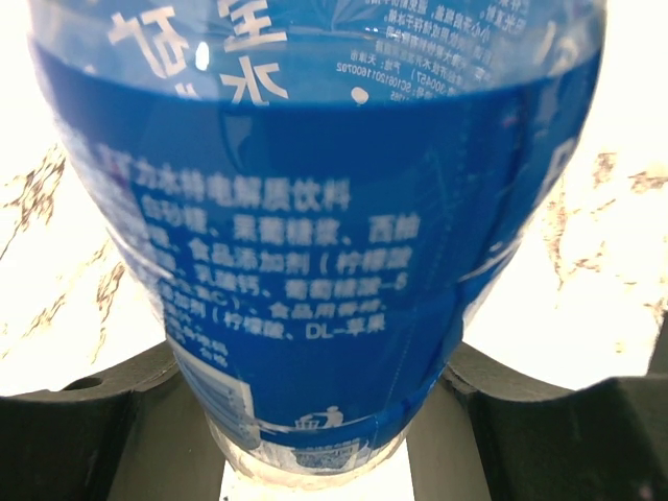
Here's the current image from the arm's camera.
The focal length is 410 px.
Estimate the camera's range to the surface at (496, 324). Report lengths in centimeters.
It's 23.9 cm away.
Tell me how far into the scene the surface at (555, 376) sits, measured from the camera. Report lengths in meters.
Depth: 0.234 m.
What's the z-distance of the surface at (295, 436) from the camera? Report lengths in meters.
Maybe 0.075 m.
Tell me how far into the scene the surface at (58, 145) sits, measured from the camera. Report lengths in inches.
The camera is 10.1 in from the surface at (58, 145).
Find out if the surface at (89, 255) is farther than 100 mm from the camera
yep
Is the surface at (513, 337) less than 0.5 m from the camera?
yep
